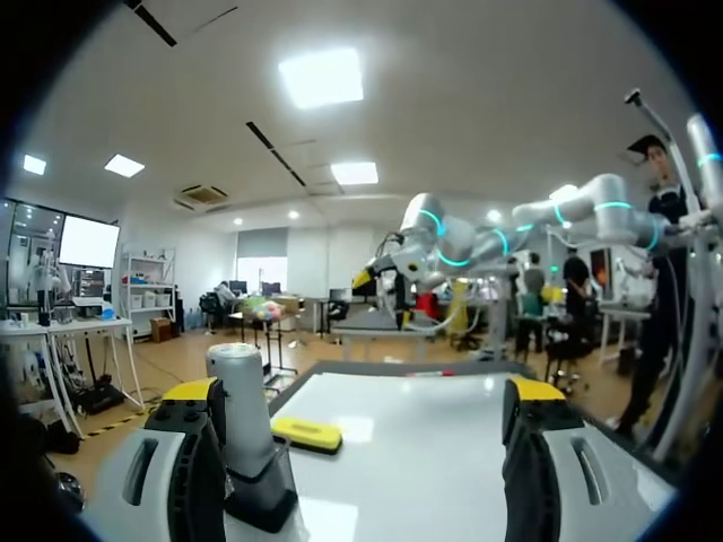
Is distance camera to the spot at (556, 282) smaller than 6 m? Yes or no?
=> Yes.
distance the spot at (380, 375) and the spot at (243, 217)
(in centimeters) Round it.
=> 482 cm.
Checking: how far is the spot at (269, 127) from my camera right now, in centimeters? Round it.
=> 198 cm.
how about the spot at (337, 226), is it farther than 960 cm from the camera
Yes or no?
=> No.
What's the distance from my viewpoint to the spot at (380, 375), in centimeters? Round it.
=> 65 cm.
